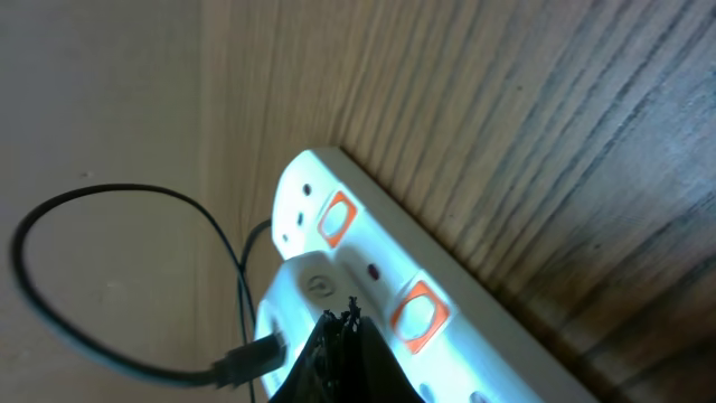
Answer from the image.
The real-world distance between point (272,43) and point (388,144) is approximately 13.3 centimetres.
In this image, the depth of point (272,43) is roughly 24.2 centimetres.
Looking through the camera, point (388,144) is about 16.3 centimetres away.
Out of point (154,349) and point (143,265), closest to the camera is point (143,265).
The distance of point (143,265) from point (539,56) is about 55.1 centimetres.
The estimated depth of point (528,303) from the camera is 11.8 centimetres.
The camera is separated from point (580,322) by 10.6 centimetres.
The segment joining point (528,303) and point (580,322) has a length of 1.6 centimetres.
